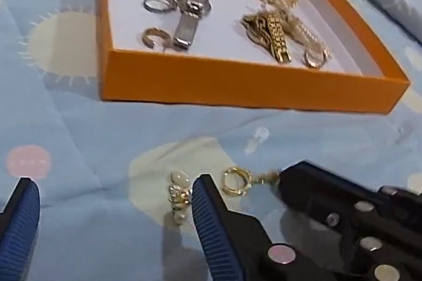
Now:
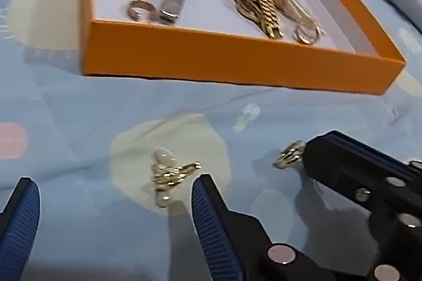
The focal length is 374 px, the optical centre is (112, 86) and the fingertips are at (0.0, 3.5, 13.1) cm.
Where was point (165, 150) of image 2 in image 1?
[180, 171]
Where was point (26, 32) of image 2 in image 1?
[47, 59]
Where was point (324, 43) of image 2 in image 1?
[331, 66]
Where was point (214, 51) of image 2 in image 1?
[225, 76]
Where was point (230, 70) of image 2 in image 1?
[240, 94]
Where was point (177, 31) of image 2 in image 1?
[191, 58]
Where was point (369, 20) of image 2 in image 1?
[375, 42]
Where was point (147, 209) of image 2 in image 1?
[164, 227]
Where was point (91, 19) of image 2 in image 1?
[109, 47]
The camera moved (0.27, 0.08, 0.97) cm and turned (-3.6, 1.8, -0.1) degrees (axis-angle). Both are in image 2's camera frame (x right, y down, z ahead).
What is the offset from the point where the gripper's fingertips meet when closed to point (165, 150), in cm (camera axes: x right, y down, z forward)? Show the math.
Same point in image 1: (180, 171)
Lens distortion: small
Corrected for the turn = (180, 171) rotated by (3.6, -1.8, 0.1) degrees = (167, 146)
Parallax in y = 146 - 150 = -4 px, too small to triangulate
Depth by eye ≈ 15.3 cm
Right of the camera = (x - centre x) * depth / focal length = (165 - 112) * 15.3 / 374 = 2.2 cm
Down from the camera = (y - centre y) * depth / focal length = (150 - 86) * 15.3 / 374 = 2.6 cm
Offset = (right, down, depth) - fingertips = (2.2, 2.6, 15.3) - (0.0, 3.5, 13.1) = (2.2, -0.9, 2.2) cm
Between the fingers? no
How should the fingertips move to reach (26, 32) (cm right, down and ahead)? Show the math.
Same point in image 1: (47, 59)
Lens distortion: small
Corrected for the turn = (47, 59) rotated by (3.6, -1.8, 0.1) degrees = (34, 35)
Parallax in x = 34 - 26 = 8 px, too small to triangulate
Depth by eye ≈ 18.9 cm
Right of the camera ≈ -4.5 cm
Down from the camera ≈ -2.8 cm
Offset = (right, down, depth) - fingertips = (-4.5, -2.8, 18.9) - (0.0, 3.5, 13.1) = (-4.5, -6.3, 5.8) cm
Between the fingers? no
